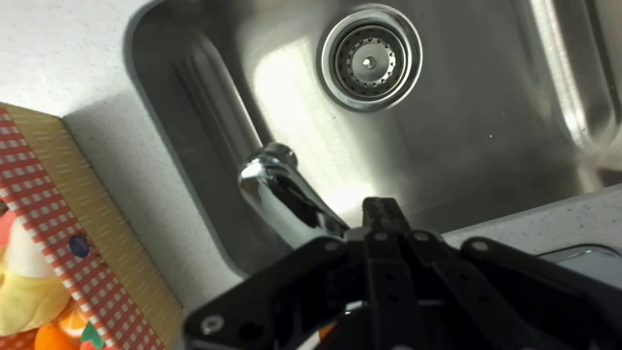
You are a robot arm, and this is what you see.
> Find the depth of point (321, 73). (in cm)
Approximately 43.5cm.
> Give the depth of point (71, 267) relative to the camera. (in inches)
Maybe 10.2in.
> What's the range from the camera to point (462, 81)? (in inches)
Close to 15.8in.
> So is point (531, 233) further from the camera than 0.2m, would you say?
Yes.
